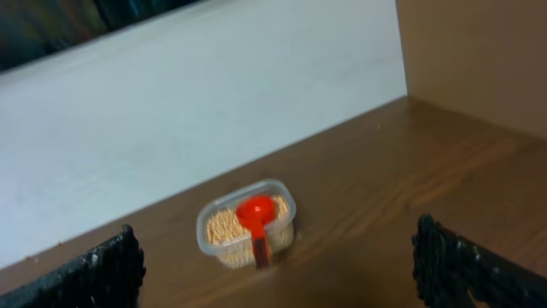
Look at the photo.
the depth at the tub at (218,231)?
0.449 m
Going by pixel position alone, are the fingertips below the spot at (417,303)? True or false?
false
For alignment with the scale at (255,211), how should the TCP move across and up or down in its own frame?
left by 0.026 m, down by 0.197 m
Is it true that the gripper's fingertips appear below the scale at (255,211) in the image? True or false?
true
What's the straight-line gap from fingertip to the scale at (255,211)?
0.351 m
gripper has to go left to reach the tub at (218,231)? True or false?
true
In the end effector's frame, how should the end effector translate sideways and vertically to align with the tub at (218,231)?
left by 0.087 m, down by 0.231 m
